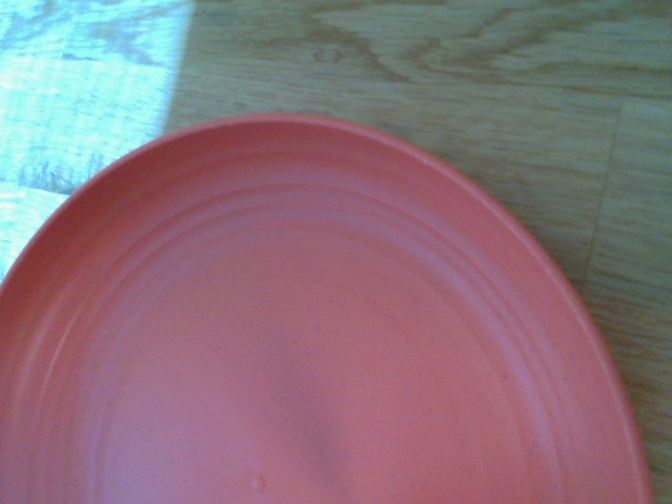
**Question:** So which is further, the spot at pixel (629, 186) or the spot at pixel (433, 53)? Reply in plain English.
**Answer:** The spot at pixel (433, 53) is farther.

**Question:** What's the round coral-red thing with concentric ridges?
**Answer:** A plate

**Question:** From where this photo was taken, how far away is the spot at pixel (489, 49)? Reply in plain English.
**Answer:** Maybe 189mm.

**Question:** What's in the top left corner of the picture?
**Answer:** It's a patch of bright light falling on the wood-grain surface.

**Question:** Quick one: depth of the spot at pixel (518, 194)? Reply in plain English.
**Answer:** It's roughly 180mm from the lens.

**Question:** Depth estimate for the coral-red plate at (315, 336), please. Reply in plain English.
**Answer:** The camera is 188mm from the coral-red plate at (315, 336).

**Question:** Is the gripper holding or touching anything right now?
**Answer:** No gripper is visible in the frame, and nothing is seen being held.

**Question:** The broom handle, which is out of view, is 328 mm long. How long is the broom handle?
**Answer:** 328 mm

